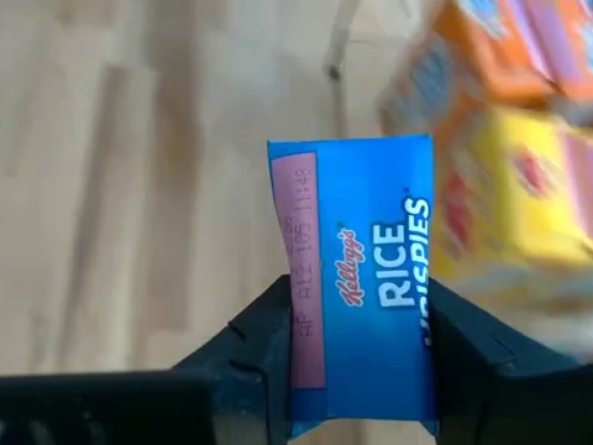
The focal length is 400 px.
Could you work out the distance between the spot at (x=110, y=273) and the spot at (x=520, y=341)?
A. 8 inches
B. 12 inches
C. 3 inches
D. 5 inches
B. 12 inches
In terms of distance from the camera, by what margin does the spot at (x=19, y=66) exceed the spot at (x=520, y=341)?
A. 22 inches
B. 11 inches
B. 11 inches
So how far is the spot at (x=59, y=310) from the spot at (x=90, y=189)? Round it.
4 inches
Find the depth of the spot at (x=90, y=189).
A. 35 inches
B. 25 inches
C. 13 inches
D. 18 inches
C. 13 inches
